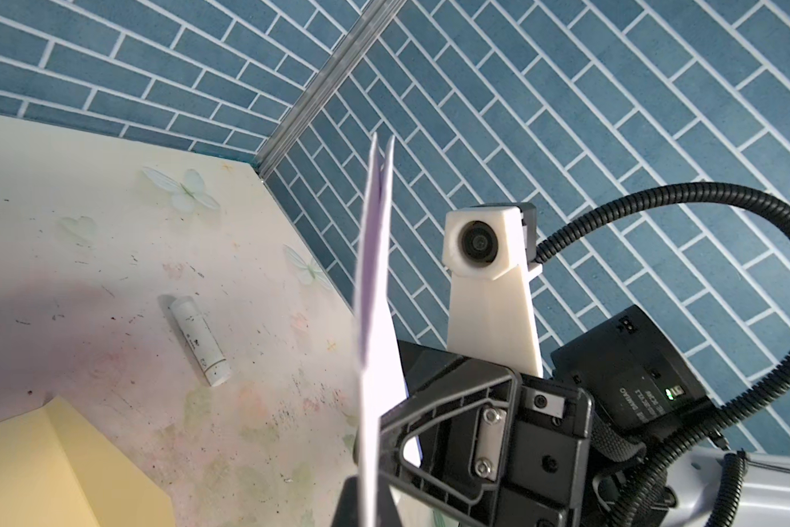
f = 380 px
teleop check: sideways distance from claw to the glue stick? A rough figure will do.
=> 0.17 m left
Compute the distance along the gripper's forward axis from the finger tips to the glue stick. A rough figure will do.
=> roughly 0.28 m
